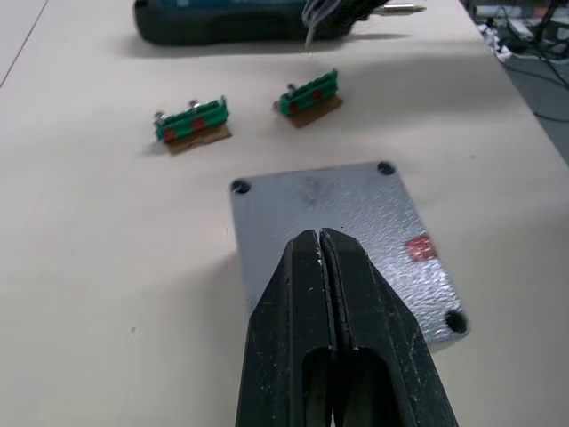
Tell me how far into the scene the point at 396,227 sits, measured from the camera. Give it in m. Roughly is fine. 0.13
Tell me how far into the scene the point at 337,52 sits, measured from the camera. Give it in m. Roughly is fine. 0.29
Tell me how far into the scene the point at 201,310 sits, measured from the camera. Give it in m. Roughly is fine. 0.16
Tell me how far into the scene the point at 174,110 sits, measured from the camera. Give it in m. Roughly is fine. 0.25
